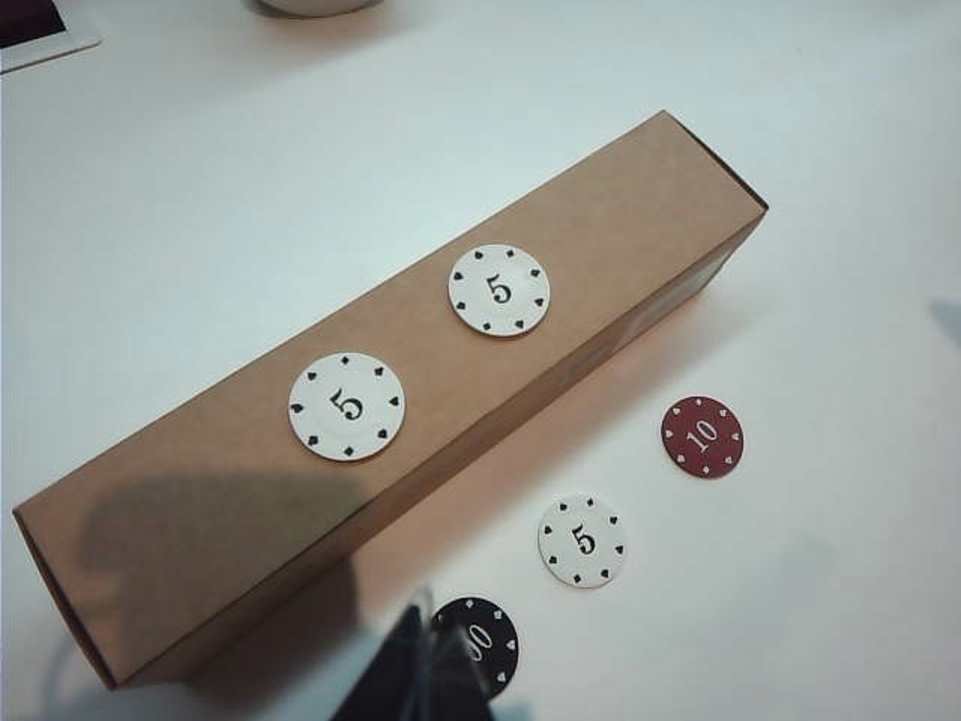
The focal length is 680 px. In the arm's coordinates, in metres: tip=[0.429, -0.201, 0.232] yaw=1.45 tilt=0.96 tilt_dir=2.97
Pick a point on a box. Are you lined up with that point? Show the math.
Box: at (188, 529)
Going straight down, the gripper lands at: (430, 670)
Offset right in the picture ≈ -0.077 m
Offset up in the picture ≈ 0.037 m
Picture right, in the arm's axes = (cos(yaw), sin(yaw)) = (cos(1.45), sin(1.45)) = (0.121, 0.993)
Picture up, in the arm's axes = (-sin(yaw), cos(yaw)) = (-0.993, 0.121)
Move = offset right × picture right + offset up × picture up = -0.077 × (0.121, 0.993) + 0.037 × (-0.993, 0.121) = (-0.046, -0.072) m
Goal = tip + move = (0.429, -0.201) + (-0.046, -0.072) = (0.383, -0.273) m
Distance to move = √((-0.046)² + (-0.072)²) = 0.085 m
Lined up (within 0.02 m)? 0.085 ≥ 0.02, so no
